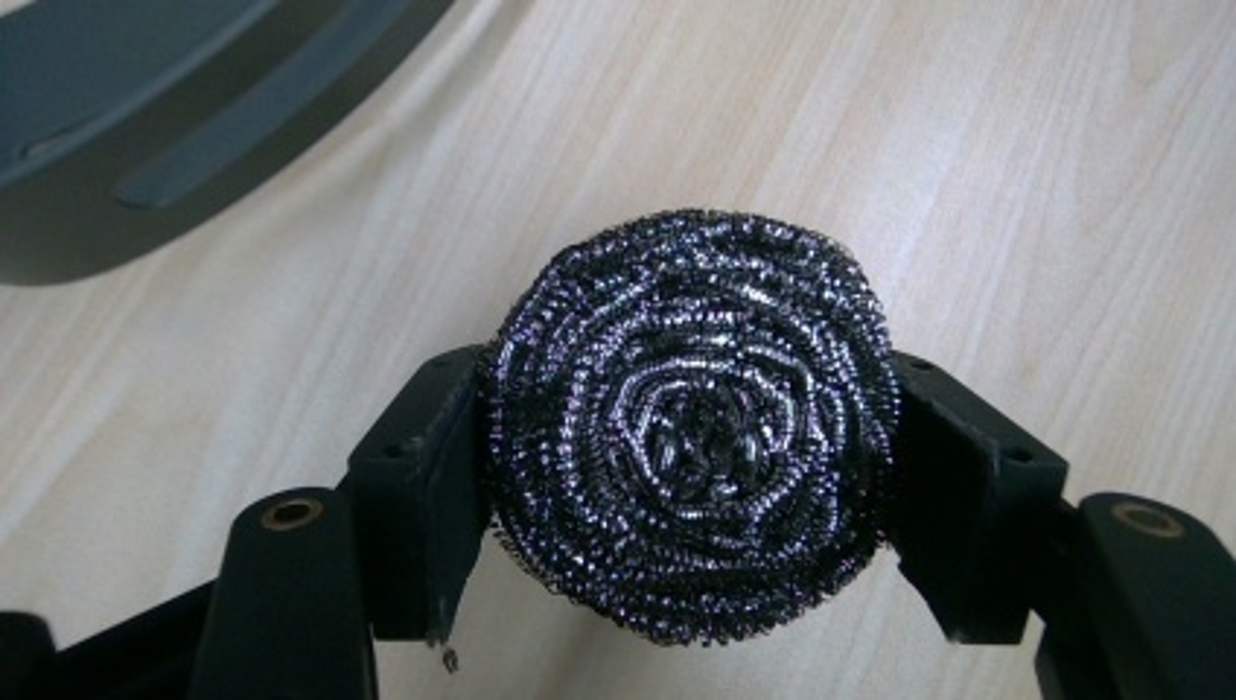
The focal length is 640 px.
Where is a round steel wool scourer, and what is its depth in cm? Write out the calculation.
Position in the image: (689, 383)
Opposite edges: (689, 211), (689, 643)
Span in the image = 643 − 211 = 432 px
Physical span ≈ 5.7 cm
Distance = focal length × physical span ÷ span in the image = 640 × 5.7 ÷ 432 = 8.4 cm
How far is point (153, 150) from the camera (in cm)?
11.9
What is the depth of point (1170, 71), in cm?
16.5
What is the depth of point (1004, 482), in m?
0.069
